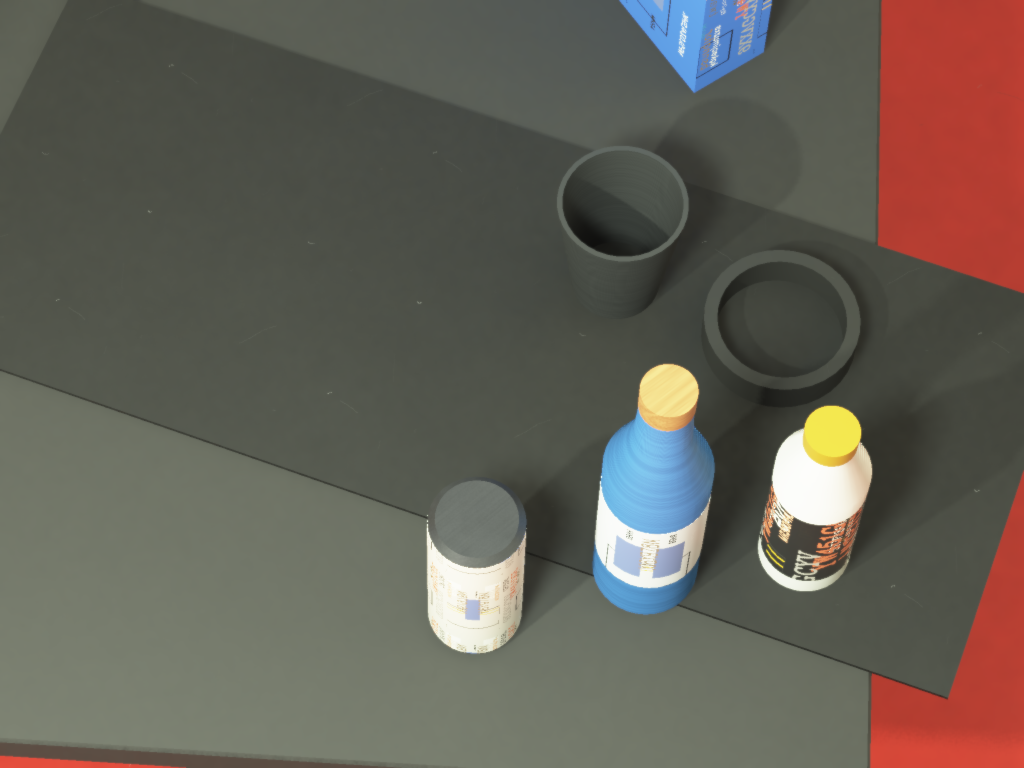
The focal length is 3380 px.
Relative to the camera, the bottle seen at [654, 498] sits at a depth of 5.8 feet.
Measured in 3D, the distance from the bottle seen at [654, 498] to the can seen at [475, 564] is 0.3 feet.
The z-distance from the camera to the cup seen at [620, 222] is 6.6 feet.
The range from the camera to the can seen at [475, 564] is 5.9 feet.
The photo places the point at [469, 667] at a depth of 6.2 feet.
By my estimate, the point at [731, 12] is 6.6 feet from the camera.
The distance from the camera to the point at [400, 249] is 6.6 feet.
